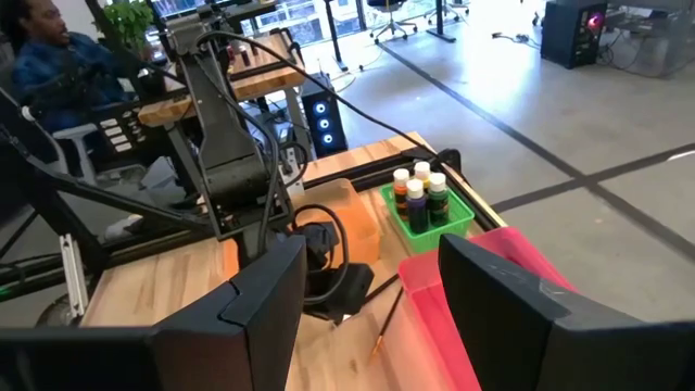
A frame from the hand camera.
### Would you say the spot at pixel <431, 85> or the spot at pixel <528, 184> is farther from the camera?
The spot at pixel <431, 85>.

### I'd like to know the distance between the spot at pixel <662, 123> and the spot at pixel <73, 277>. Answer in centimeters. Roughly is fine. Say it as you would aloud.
Three hundred centimetres.

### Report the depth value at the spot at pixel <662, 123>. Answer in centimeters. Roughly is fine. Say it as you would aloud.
Two hundred twenty centimetres.

